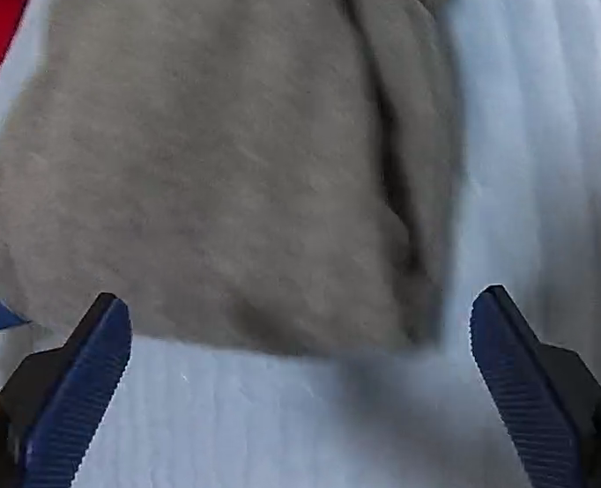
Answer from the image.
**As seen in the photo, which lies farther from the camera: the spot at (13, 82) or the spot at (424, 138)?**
spot at (13, 82)

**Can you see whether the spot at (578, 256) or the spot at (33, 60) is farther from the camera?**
spot at (33, 60)

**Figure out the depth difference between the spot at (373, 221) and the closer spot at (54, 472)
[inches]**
3.2

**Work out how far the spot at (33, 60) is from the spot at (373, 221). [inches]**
19.7

